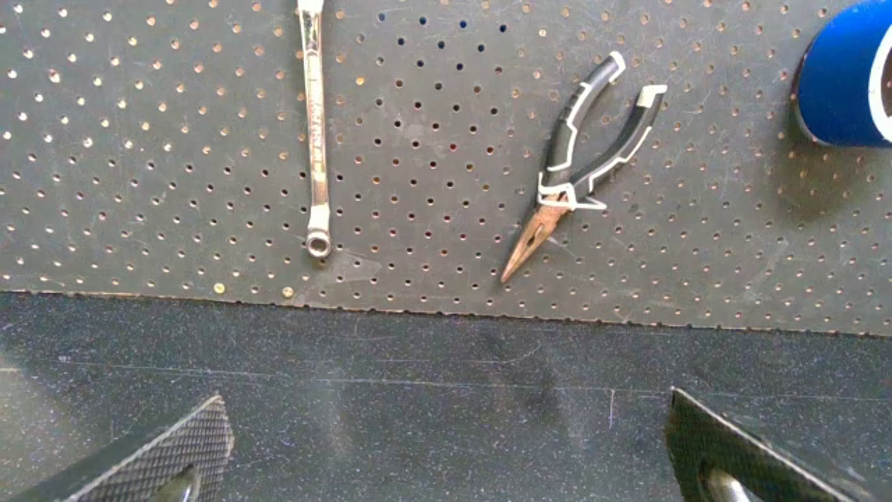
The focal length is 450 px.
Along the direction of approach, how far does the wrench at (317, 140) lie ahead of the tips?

0.228 m.

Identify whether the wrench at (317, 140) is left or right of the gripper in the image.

Left.

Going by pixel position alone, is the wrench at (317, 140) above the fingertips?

Yes.

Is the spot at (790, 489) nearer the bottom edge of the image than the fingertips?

Yes.

